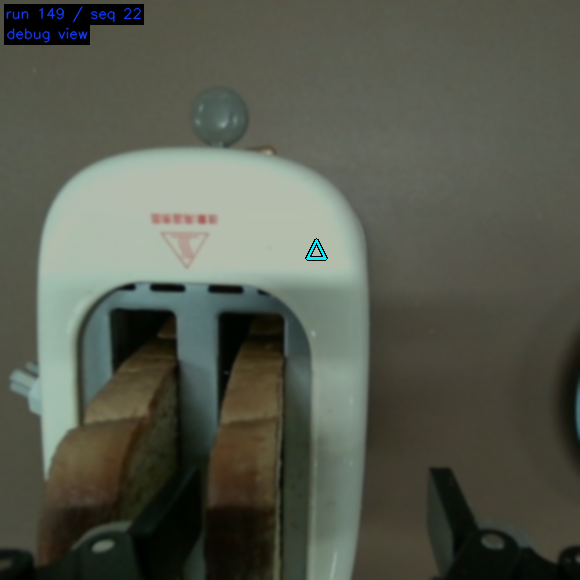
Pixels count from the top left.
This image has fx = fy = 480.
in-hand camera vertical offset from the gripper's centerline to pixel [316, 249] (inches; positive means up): 3
